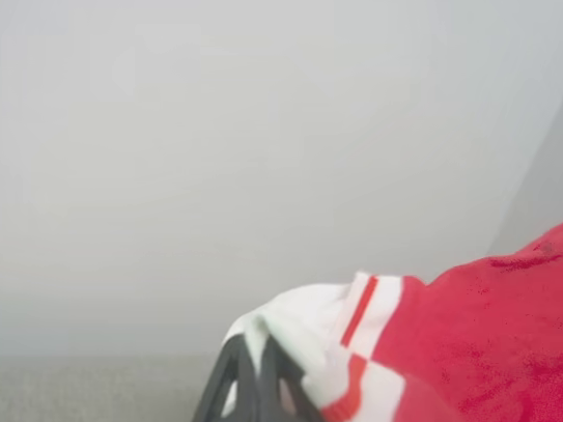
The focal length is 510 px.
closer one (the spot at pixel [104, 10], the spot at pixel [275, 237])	the spot at pixel [104, 10]
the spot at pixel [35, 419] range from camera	27.8 cm
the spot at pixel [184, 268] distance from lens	47.5 cm
